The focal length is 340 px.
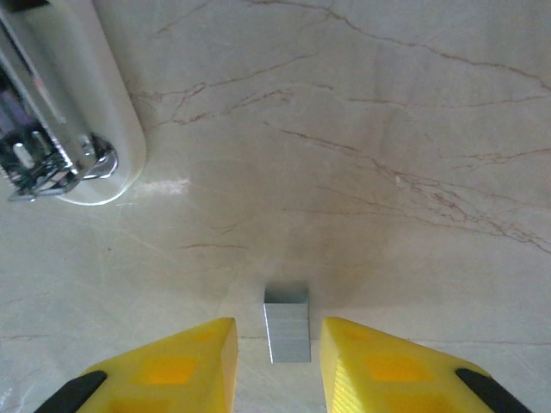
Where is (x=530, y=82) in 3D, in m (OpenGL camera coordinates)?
(0.051, 0.024, -0.065)

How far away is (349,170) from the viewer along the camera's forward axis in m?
0.08

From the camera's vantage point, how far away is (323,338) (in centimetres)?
8.7

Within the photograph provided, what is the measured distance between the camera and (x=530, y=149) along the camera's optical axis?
7.2 cm

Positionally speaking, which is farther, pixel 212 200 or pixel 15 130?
pixel 212 200

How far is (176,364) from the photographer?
0.07m

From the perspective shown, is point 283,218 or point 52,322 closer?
point 283,218

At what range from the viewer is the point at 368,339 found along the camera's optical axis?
2.94 inches

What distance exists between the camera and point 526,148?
0.236 ft

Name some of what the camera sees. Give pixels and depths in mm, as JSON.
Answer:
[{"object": "pale table", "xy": [387, 103], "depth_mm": 69}]

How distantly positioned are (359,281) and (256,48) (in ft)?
0.21

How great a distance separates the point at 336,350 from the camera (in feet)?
0.23

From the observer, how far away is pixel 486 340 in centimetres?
10.4

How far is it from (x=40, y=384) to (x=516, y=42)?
18.6 centimetres

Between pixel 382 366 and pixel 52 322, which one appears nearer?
pixel 382 366

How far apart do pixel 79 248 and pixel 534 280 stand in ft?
0.41

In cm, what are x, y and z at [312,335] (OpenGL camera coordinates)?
(1.3, -4.1, -10.8)

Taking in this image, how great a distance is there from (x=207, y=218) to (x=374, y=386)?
53mm
